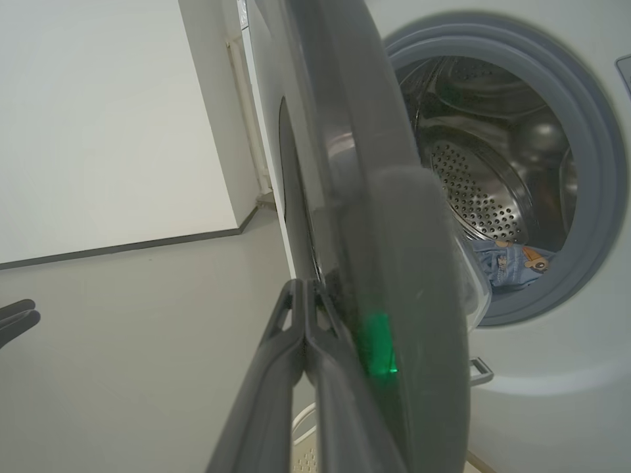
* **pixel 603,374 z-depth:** 29.5 cm.
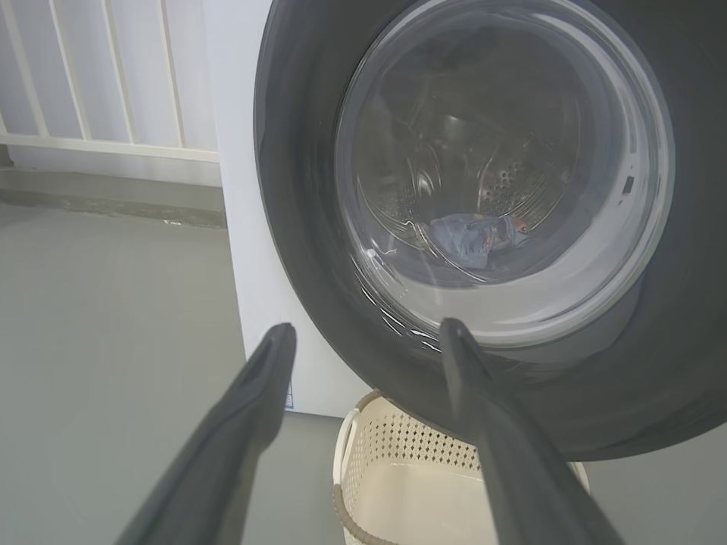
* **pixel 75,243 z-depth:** 121.5 cm.
